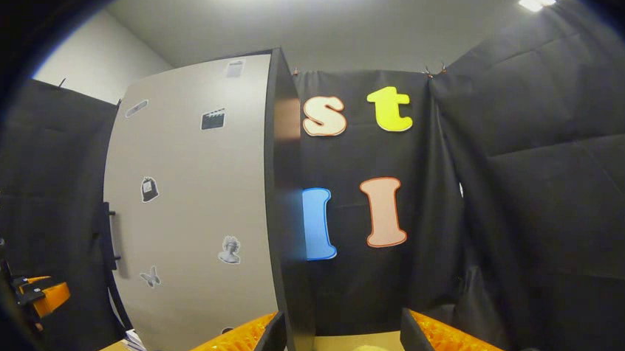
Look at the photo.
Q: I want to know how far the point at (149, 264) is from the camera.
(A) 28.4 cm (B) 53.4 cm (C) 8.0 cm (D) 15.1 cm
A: (A) 28.4 cm
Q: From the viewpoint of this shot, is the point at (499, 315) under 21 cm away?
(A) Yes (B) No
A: (B) No
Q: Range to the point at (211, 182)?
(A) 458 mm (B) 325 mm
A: (B) 325 mm
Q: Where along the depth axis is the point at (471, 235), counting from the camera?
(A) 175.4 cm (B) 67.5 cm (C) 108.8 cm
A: (B) 67.5 cm
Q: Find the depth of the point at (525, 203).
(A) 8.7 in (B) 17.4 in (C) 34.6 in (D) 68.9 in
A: (B) 17.4 in
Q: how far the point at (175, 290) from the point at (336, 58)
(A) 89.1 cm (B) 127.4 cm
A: (B) 127.4 cm
